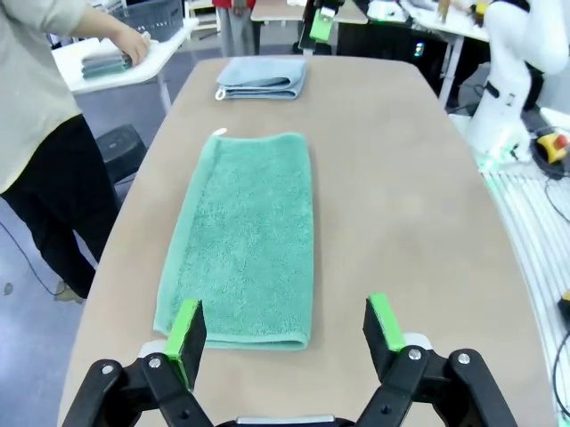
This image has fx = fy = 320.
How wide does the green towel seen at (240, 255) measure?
185 millimeters
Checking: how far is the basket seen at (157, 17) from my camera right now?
886 millimeters
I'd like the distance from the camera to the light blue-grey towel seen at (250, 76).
669 millimeters
